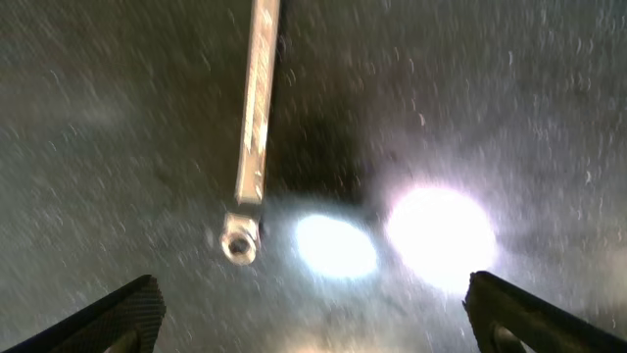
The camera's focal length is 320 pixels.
1. In this wrist-cam shot, is the wrench located at <257, 108> right of the fingers?
1. No
2. Yes
1
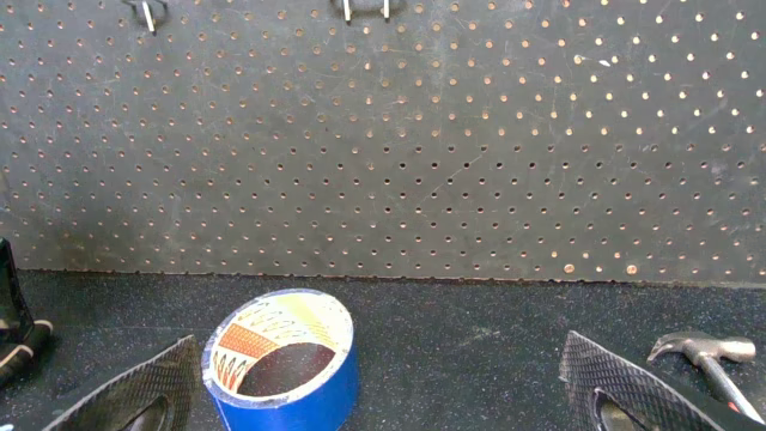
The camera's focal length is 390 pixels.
2. In this wrist-cam shot, is the tape roll located at <284, 358> right of the fingers?
1. No
2. Yes
1
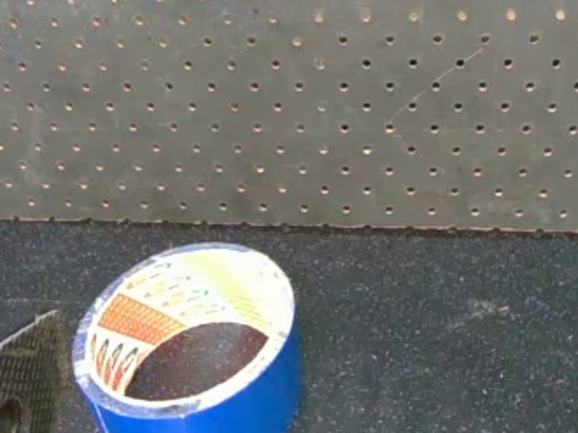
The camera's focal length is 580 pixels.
3. In this wrist-cam shot, is the tape roll located at <191, 344> right of the fingers?
1. No
2. Yes
1
